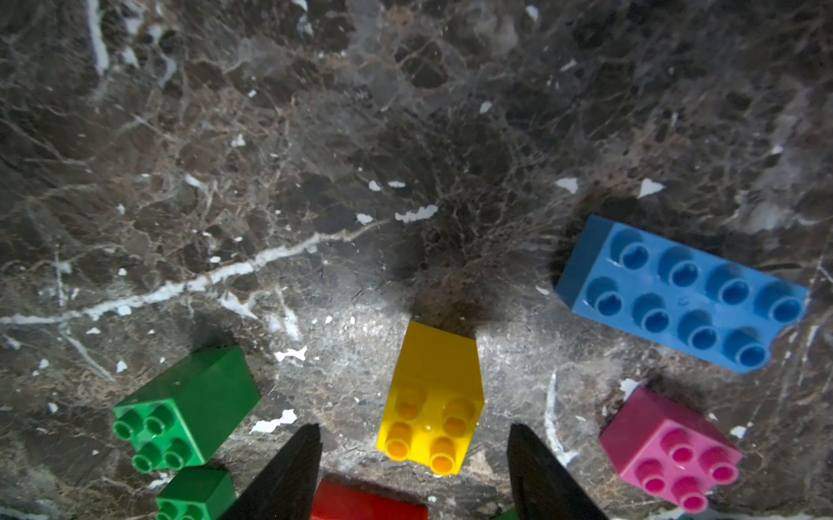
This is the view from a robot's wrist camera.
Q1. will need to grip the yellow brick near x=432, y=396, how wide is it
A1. 31 mm.

